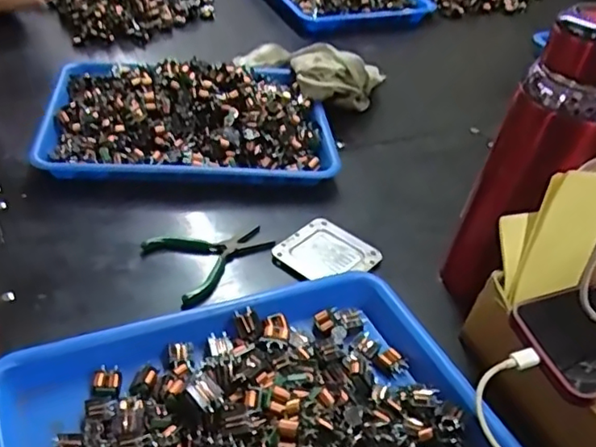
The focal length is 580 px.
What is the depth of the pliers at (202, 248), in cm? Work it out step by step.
Opposite edges: (181, 309), (274, 241)
True span across the line of sight ≈ 10.8 cm
Span in pixels = √((274 - 181)² + (309 - 241)²) = 115 px
Distance = focal length · true span / span in pixels = 580 · 10.8 / 115 = 54.5 cm
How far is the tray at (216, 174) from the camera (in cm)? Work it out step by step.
Opposite edges: (30, 149), (340, 157)
True span across the line of sight ≈ 36.3 cm
Span in pixels = √((340 - 30)² + (157 - 149)²) = 310 px
Distance = focal length · true span / span in pixels = 580 · 36.3 / 310 = 67.9 cm
